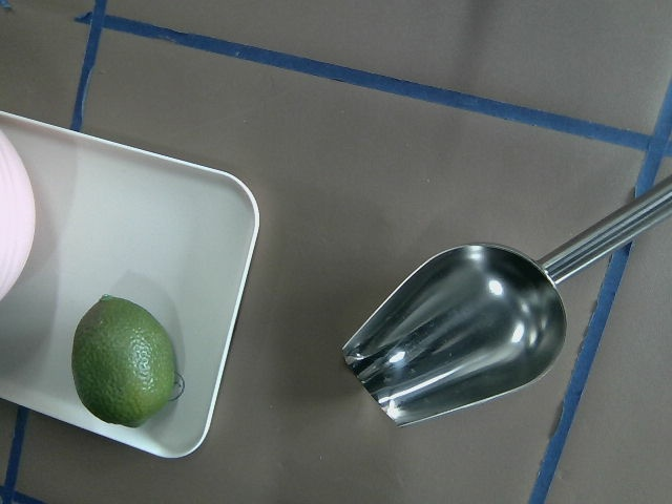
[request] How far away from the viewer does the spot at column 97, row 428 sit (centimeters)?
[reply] About 38.3 cm.
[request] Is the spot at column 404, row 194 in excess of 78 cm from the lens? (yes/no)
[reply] No.
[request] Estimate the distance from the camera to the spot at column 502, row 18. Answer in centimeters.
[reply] About 31.5 cm.
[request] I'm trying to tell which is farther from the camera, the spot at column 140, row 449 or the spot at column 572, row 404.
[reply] The spot at column 140, row 449.
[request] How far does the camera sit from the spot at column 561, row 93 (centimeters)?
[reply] About 31.3 cm.
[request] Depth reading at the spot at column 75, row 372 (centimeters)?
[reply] About 32.8 cm.
